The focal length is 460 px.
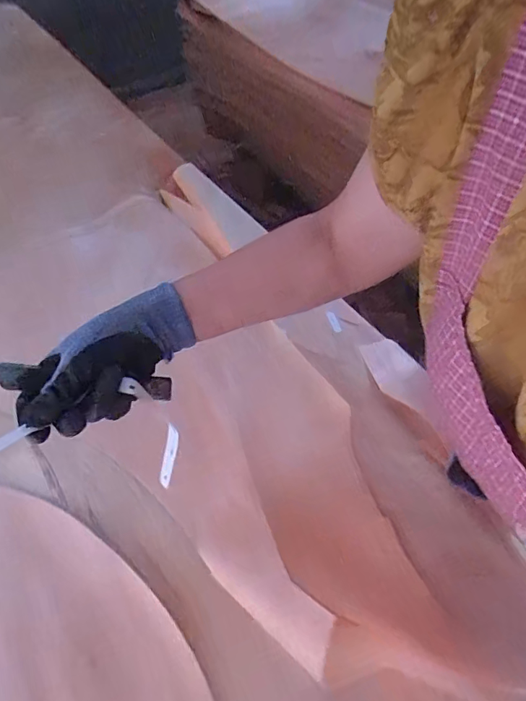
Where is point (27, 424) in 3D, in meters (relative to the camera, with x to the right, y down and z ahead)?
(-0.187, 0.059, 0.359)

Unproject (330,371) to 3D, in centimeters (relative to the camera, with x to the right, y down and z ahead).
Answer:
(8.9, 2.8, 60.2)

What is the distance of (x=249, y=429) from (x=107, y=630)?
24.1 centimetres

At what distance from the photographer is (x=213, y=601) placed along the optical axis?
1.467 feet

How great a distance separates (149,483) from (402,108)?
0.427m

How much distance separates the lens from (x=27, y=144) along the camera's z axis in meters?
1.023

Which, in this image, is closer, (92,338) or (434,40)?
(434,40)

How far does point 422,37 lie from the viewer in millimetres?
239

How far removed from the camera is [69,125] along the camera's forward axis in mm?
855

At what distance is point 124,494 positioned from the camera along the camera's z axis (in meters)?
0.496

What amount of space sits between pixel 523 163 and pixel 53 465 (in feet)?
1.662

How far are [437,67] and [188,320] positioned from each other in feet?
0.916

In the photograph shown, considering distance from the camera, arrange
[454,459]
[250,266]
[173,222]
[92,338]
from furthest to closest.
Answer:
[173,222]
[454,459]
[250,266]
[92,338]

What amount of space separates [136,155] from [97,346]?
718 millimetres

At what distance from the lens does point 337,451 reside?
1.768 feet

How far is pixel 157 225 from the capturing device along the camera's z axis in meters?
0.760

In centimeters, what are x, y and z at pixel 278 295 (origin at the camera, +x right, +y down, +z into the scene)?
(1.5, -5.3, 44.9)

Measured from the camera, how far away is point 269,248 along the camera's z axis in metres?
0.439

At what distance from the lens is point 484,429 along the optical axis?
27.7 centimetres

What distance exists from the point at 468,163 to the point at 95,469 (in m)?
0.459

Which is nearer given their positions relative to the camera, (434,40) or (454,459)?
(434,40)

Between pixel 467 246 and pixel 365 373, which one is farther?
pixel 365 373

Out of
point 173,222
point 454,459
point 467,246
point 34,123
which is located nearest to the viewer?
point 467,246
